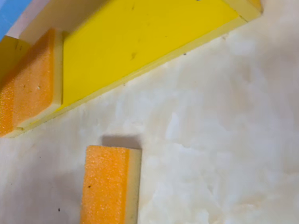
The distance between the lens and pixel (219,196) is 0.202 m.
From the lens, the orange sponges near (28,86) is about 0.424 m away.
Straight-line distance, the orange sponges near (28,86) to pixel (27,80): 0.012 m.
